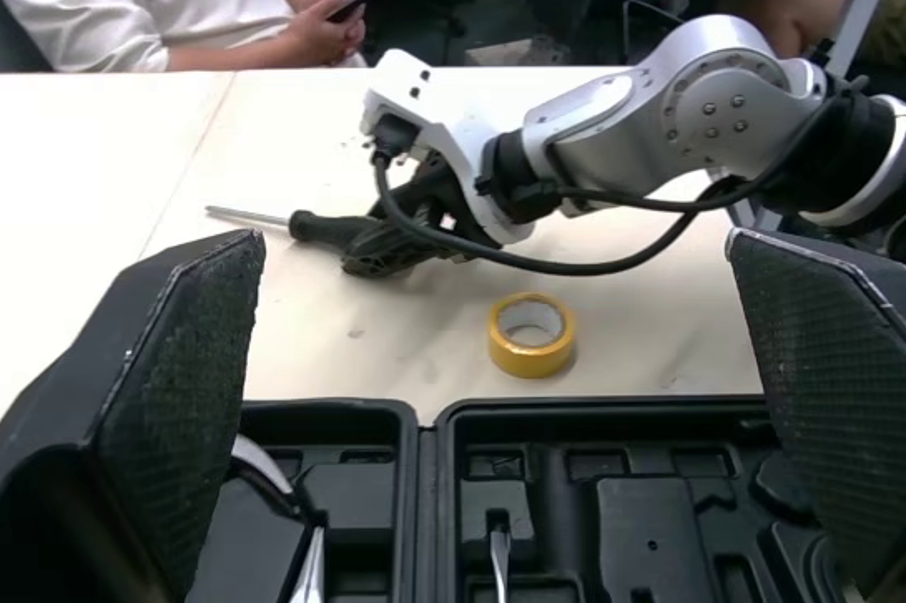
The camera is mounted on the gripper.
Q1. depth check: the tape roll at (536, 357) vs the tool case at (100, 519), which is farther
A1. tape roll

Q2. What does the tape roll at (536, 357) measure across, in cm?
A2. 4.6

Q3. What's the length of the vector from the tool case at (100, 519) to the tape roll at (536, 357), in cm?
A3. 29.5

